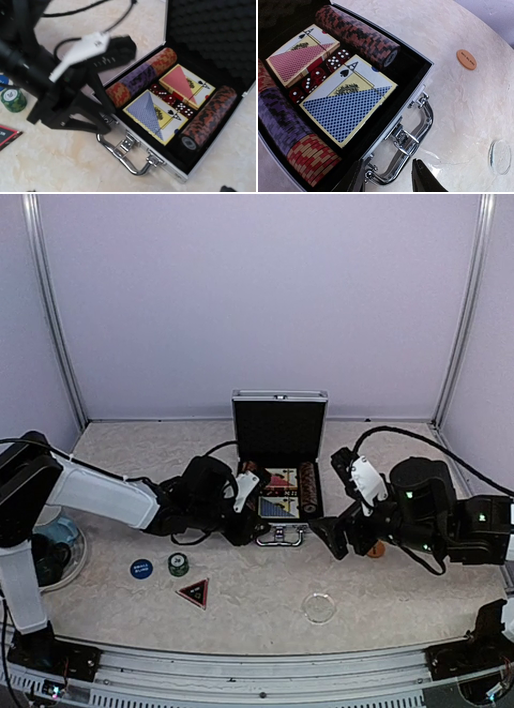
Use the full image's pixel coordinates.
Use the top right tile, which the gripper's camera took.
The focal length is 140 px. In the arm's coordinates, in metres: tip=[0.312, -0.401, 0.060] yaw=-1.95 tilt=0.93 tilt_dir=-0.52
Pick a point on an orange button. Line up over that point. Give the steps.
Orange button: pixel (466, 59)
Going straight down, the gripper lands at: (379, 164)
Error right in the image ≈ 0.167 m
Error up in the image ≈ 0.170 m
Image right, in the arm's axes = (cos(yaw), sin(yaw)) = (cos(-1.95), sin(-1.95)) = (-0.370, -0.929)
Image up, in the arm's axes = (-sin(yaw), cos(yaw)) = (0.929, -0.370)
Move = error right · image right + error up · image up = 0.167 · (-0.370, -0.929) + 0.170 · (0.929, -0.370) = (0.096, -0.218) m
Target = tip + move = (0.312, -0.401) + (0.096, -0.218) = (0.408, -0.619) m
Distance to move = √(0.096² + (-0.218)²) = 0.238 m
Lined up before the move (within 0.02 m)? 0.238 ≥ 0.02, so no
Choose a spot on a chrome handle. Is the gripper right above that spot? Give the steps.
Chrome handle: pixel (412, 146)
Going straight down, the gripper lands at: (379, 164)
Error right in the image ≈ 0.034 m
Error up in the image ≈ 0.019 m
Image right, in the arm's axes = (cos(yaw), sin(yaw)) = (cos(-1.95), sin(-1.95)) = (-0.370, -0.929)
Image up, in the arm's axes = (-sin(yaw), cos(yaw)) = (0.929, -0.370)
Move = error right · image right + error up · image up = 0.034 · (-0.370, -0.929) + 0.019 · (0.929, -0.370) = (0.005, -0.039) m
Target = tip + move = (0.312, -0.401) + (0.005, -0.039) = (0.317, -0.440) m
Distance to move = √(0.005² + (-0.039)²) = 0.039 m
Lined up (within 0.02 m)? 0.039 ≥ 0.02, so no
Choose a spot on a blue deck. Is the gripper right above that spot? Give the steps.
Blue deck: pixel (348, 101)
Going straight down, the gripper lands at: (379, 164)
Error right in the image ≈ -0.035 m
Error up in the image ≈ 0.061 m
Image right, in the arm's axes = (cos(yaw), sin(yaw)) = (cos(-1.95), sin(-1.95)) = (-0.370, -0.929)
Image up, in the arm's axes = (-sin(yaw), cos(yaw)) = (0.929, -0.370)
Move = error right · image right + error up · image up = -0.035 · (-0.370, -0.929) + 0.061 · (0.929, -0.370) = (0.070, 0.010) m
Target = tip + move = (0.312, -0.401) + (0.070, 0.010) = (0.382, -0.391) m
Distance to move = √(0.070² + 0.010²) = 0.071 m
Lined up (within 0.02 m)? 0.071 ≥ 0.02, so no
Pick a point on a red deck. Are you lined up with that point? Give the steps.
Red deck: pixel (301, 58)
Going straight down, the gripper lands at: (379, 164)
Error right in the image ≈ -0.103 m
Error up in the image ≈ 0.114 m
Image right, in the arm's axes = (cos(yaw), sin(yaw)) = (cos(-1.95), sin(-1.95)) = (-0.370, -0.929)
Image up, in the arm's axes = (-sin(yaw), cos(yaw)) = (0.929, -0.370)
Move = error right · image right + error up · image up = -0.103 · (-0.370, -0.929) + 0.114 · (0.929, -0.370) = (0.144, 0.054) m
Target = tip + move = (0.312, -0.401) + (0.144, 0.054) = (0.456, -0.347) m
Distance to move = √(0.144² + 0.054²) = 0.154 m
Lined up (within 0.02 m)? 0.154 ≥ 0.02, so no
